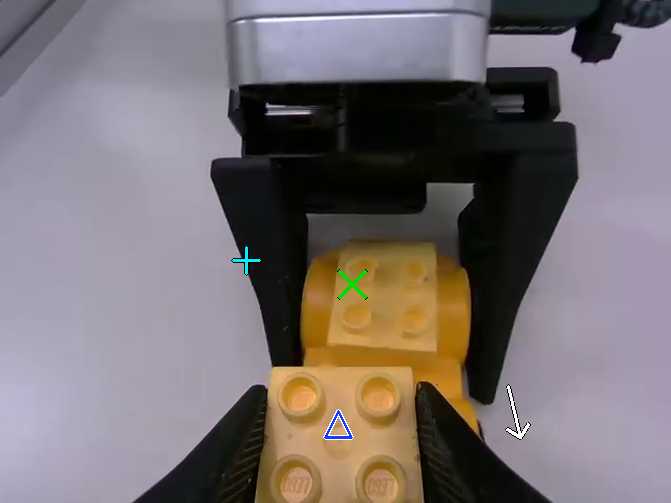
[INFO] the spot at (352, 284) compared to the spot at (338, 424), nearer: the spot at (338, 424)
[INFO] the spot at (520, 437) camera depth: 14 centimeters
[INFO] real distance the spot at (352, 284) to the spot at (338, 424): 5 centimeters
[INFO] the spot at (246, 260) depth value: 12 centimeters
